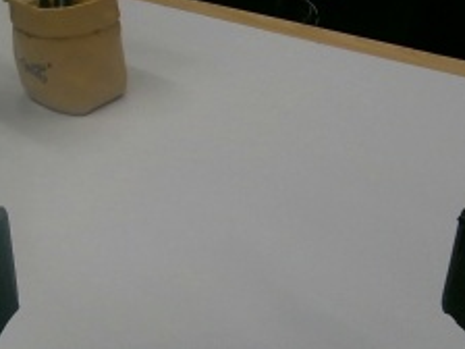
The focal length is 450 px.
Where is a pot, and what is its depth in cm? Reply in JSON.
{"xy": [65, 44], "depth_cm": 29.8}
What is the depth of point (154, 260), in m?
0.22
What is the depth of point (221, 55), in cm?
41.2
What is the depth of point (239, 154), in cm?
28.8
